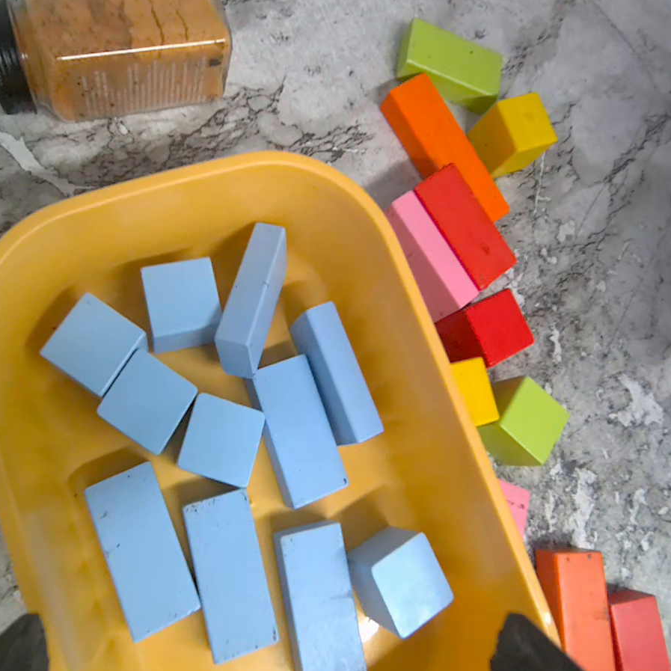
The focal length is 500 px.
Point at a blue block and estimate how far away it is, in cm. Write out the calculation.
Position in the image: (135, 530)
Opposite edges: (108, 564), (177, 539)
Apparent span = √((177 - 108)² + (564 - 539)²) = 73 px
Actual span ≈ 2.8 cm
Distance = focal length × actual span / apparent span = 500 × 2.8 / 73 = 19.2 cm
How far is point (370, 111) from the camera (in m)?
0.283
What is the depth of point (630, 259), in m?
0.307
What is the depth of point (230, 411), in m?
0.203
